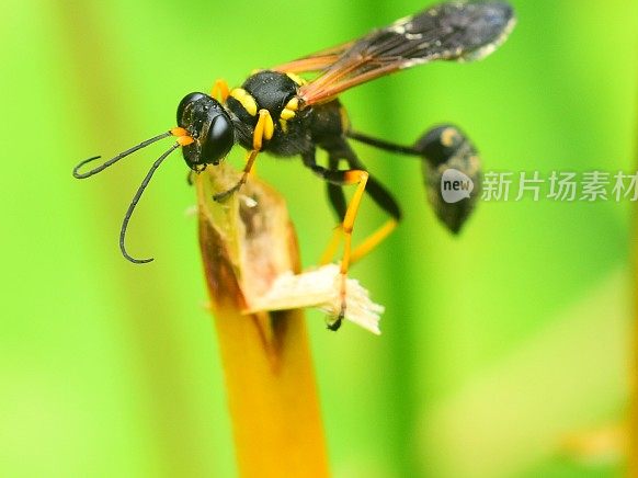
Given pixel x=167, y=253 and pixel x=272, y=305, return the one closer to the camera.
[A] pixel x=272, y=305
[B] pixel x=167, y=253
[A] pixel x=272, y=305
dist the black and yellow wasp at x=326, y=120 to pixel x=167, y=253?
[A] 1cm
[B] 2cm
[A] 1cm
I'd like the distance from the camera to the black and yellow wasp at x=326, y=120.
[A] 14cm
[B] 25cm
[C] 4cm
[D] 7cm
[D] 7cm
I want to know how far pixel x=394, y=317 is from pixel x=272, y=305.
[A] 2cm
[B] 8cm
[C] 4cm
[D] 1cm
[A] 2cm
